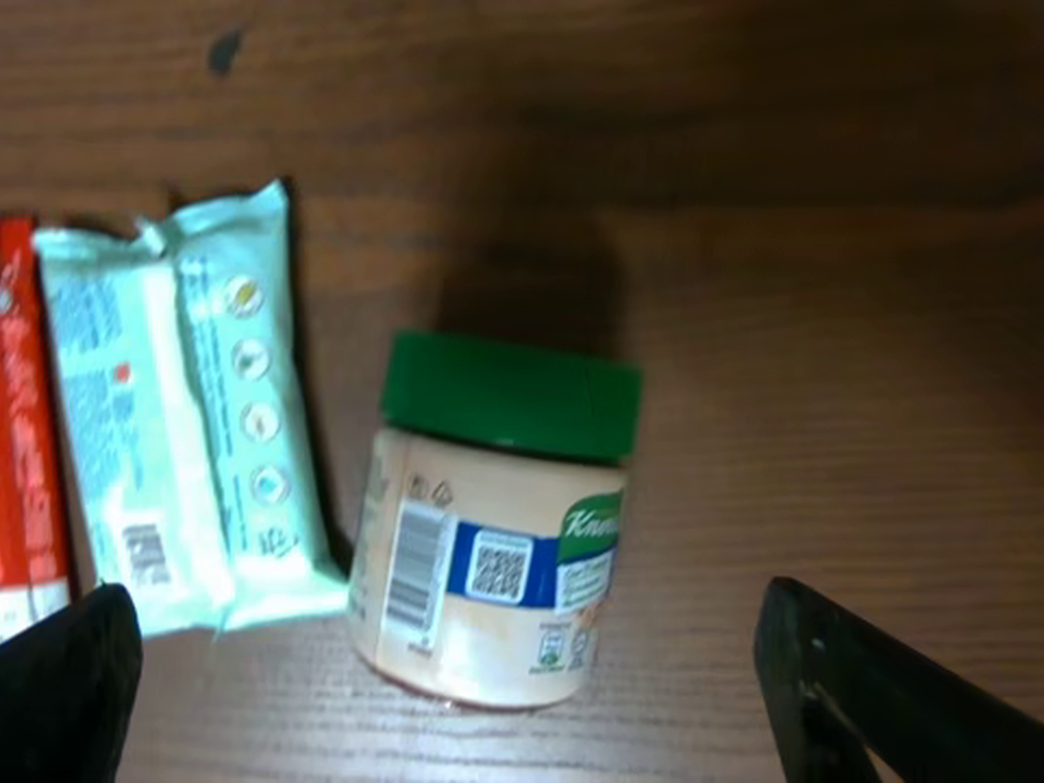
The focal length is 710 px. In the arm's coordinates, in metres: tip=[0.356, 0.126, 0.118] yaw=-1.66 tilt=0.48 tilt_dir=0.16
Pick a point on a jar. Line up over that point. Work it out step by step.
Jar: pixel (503, 438)
Spot straight below the gripper: (472, 556)
Offset right in the image ≈ 0.007 m
Offset up in the image ≈ 0.026 m
Image right, in the arm's axes = (cos(yaw), sin(yaw)) = (cos(-1.66), sin(-1.66)) = (-0.089, -0.996)
Image up, in the arm's axes = (-sin(yaw), cos(yaw)) = (0.996, -0.089)
Move = offset right · image right + offset up · image up = 0.007 · (-0.089, -0.996) + 0.026 · (0.996, -0.089) = (0.025, -0.009) m
New position = tip + move = (0.356, 0.126) + (0.025, -0.009) = (0.381, 0.117) m
Distance to move = √(0.025² + (-0.009)²) = 0.027 m
Lined up before moving (within 0.02 m)? 0.027 ≥ 0.02, so no
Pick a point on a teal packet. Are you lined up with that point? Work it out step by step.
Teal packet: pixel (170, 316)
Spot straight below the gripper: (472, 556)
Offset right in the image ≈ -0.093 m
Offset up in the image ≈ 0.059 m
Image right, in the arm's axes = (cos(yaw), sin(yaw)) = (cos(-1.66), sin(-1.66)) = (-0.089, -0.996)
Image up, in the arm's axes = (-sin(yaw), cos(yaw)) = (0.996, -0.089)
Move = offset right · image right + offset up · image up = -0.093 · (-0.089, -0.996) + 0.059 · (0.996, -0.089) = (0.067, 0.087) m
New position = tip + move = (0.356, 0.126) + (0.067, 0.087) = (0.423, 0.213) m
Distance to move = √(0.067² + 0.087²) = 0.110 m
Lined up (within 0.02 m)? 0.110 ≥ 0.02, so no
